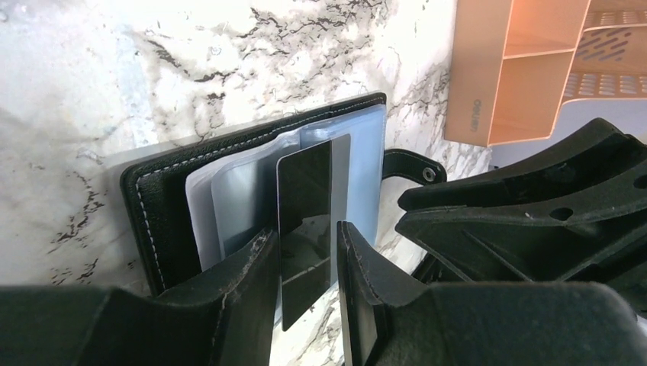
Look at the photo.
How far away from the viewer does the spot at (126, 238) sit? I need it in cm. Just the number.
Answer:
9.9
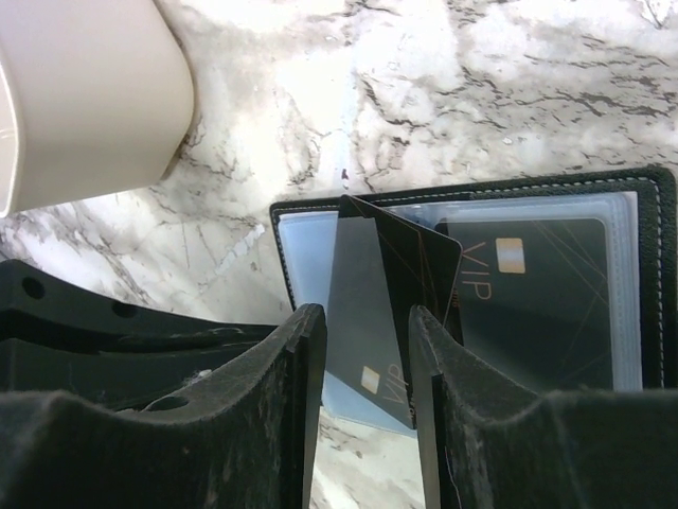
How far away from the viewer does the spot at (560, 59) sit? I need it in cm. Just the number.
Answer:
12.1
